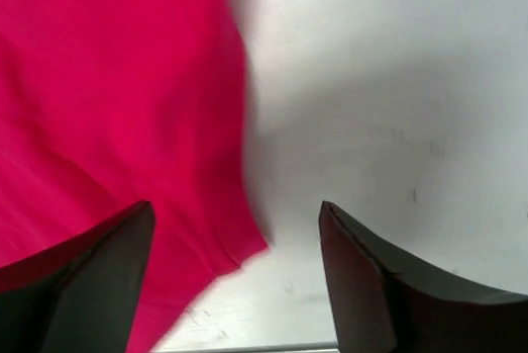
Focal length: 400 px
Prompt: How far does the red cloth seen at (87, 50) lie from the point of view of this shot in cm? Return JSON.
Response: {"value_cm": 16.3}

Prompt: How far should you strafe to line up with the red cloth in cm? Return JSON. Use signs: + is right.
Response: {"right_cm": -6.3}

